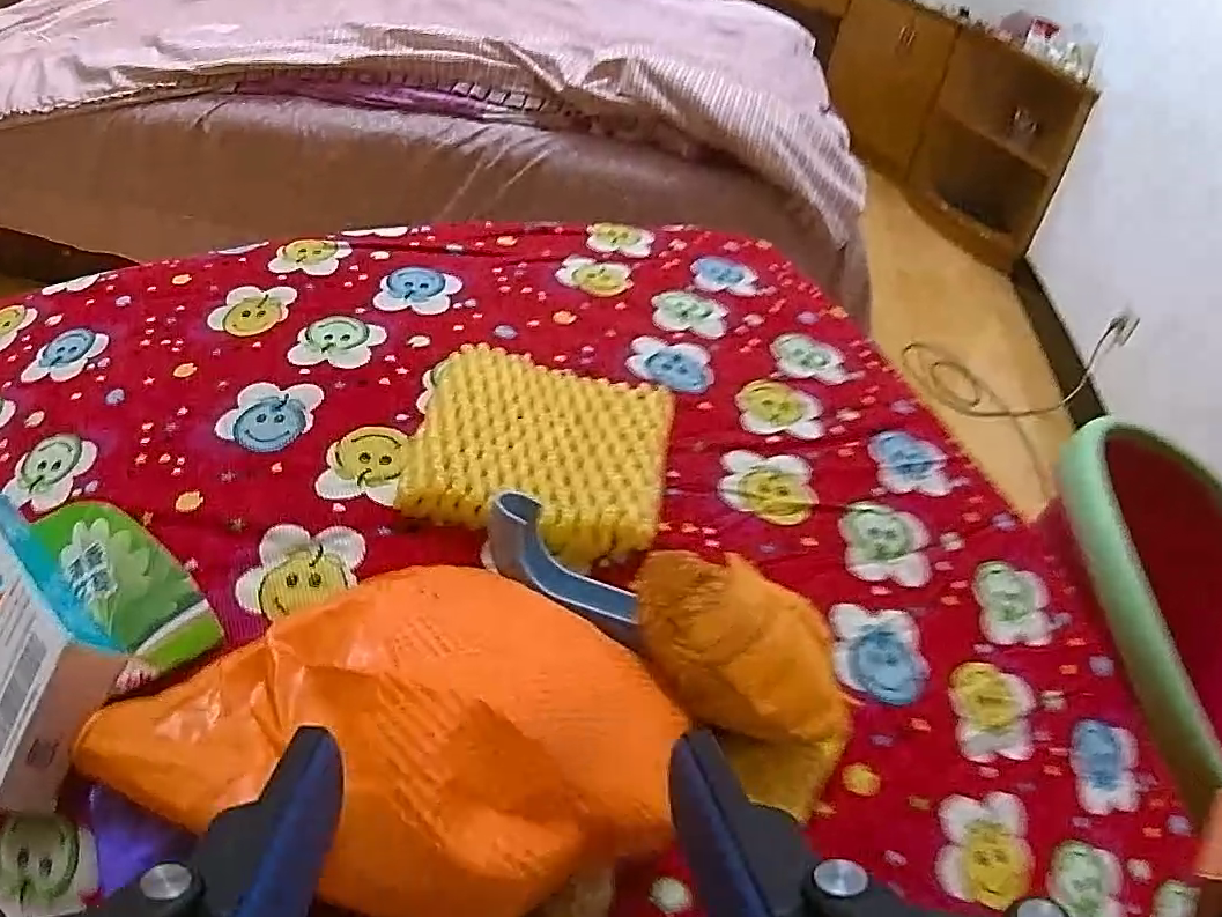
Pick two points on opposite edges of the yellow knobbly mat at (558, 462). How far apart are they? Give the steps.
Real size: about 7.9 cm
Opposite edges: (417, 428), (663, 488)
Size in pixels = sqrt((663 - 417)^2 + (488 - 428)^2) = 253 px
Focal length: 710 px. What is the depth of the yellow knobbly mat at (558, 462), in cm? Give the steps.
Depth = focal length * real size / size in pixels = 710 * 7.9 / 253 = 22.2 cm
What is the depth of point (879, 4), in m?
1.861
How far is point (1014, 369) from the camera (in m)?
1.492
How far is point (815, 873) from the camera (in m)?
0.074
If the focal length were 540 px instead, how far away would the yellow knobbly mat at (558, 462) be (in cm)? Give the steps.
Depth = focal length * real size / size in pixels = 540 * 7.9 / 253 = 16.9 cm
